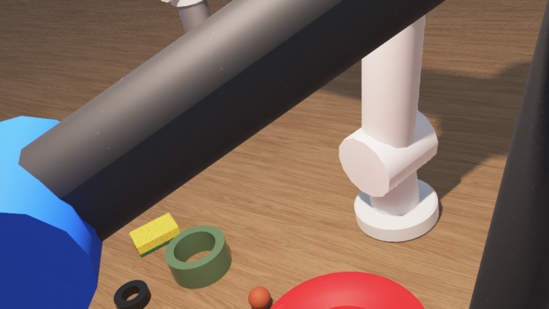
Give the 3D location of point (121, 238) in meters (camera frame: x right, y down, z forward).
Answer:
(-0.308, 0.168, 1.124)

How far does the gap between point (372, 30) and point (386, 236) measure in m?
0.707

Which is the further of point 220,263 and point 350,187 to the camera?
point 350,187

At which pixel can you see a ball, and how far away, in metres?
(259, 298), 0.865 metres

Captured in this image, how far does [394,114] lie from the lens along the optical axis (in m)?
0.818

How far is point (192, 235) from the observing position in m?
1.011

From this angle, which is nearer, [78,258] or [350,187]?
[78,258]

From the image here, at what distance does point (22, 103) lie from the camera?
1854 millimetres

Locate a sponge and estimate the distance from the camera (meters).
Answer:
(154, 234), 1.064 meters

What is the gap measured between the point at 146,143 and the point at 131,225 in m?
0.934

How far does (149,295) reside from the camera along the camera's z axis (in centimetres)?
96.2

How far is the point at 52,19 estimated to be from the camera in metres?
2.666

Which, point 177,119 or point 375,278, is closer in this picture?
point 177,119

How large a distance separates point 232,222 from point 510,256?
2.311 ft

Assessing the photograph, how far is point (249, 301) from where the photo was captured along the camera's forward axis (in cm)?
87.6

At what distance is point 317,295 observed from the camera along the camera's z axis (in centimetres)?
86.8

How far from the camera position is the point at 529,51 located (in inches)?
53.92

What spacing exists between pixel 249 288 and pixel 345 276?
0.164m

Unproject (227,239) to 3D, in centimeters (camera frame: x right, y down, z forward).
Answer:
(-8.8, 15.9, 104.6)
